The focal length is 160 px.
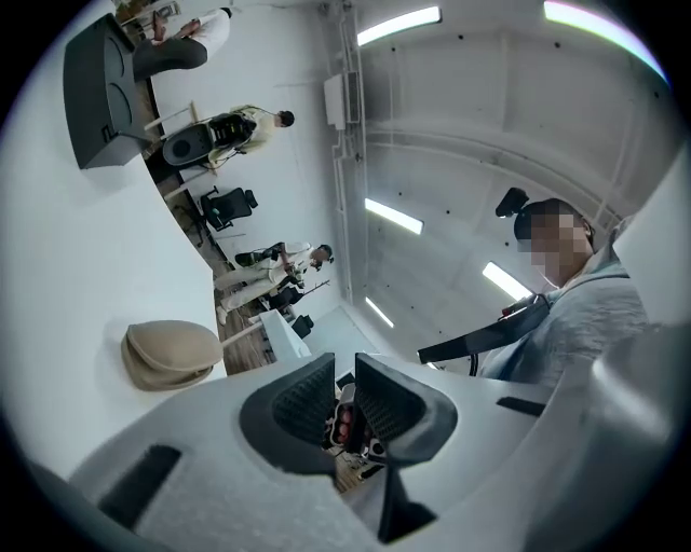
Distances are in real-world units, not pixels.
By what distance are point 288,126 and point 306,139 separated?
0.392 metres

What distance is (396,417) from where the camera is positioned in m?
0.065

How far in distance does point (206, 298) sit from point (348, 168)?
3297 millimetres

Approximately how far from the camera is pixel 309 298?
4848 millimetres

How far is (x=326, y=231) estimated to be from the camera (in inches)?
152.80

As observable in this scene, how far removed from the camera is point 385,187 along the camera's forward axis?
2.970 meters

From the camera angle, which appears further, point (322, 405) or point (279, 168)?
point (279, 168)

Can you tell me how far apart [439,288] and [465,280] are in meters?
0.644

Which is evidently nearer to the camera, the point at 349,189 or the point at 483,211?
the point at 483,211

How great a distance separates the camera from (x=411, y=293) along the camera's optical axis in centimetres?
392.1

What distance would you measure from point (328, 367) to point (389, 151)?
3.323 metres

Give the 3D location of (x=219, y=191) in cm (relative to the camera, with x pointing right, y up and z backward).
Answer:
(-212.1, 139.2, -214.2)

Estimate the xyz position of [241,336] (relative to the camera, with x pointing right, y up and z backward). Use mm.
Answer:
(-1026, -613, -1370)

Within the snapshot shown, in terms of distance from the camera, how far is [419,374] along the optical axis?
70mm

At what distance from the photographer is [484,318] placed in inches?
96.98

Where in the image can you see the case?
[171, 353]

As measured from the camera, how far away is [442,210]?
231.1 cm

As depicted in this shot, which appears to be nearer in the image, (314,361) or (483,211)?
(314,361)
